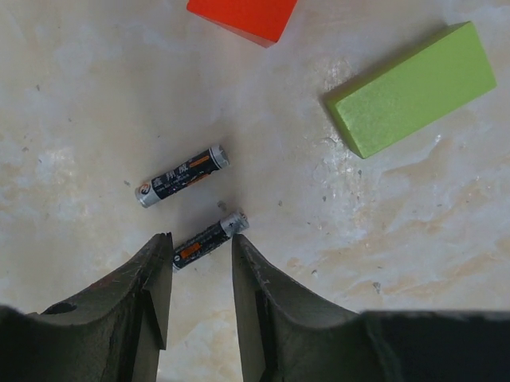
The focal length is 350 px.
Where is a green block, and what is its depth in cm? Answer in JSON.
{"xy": [395, 99], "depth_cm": 12.2}
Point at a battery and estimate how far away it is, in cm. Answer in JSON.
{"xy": [158, 189], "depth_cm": 14.6}
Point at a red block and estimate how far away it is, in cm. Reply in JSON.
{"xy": [252, 17], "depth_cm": 10.6}
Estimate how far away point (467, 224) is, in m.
0.150
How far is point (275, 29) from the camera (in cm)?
10.0
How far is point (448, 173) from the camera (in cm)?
14.3
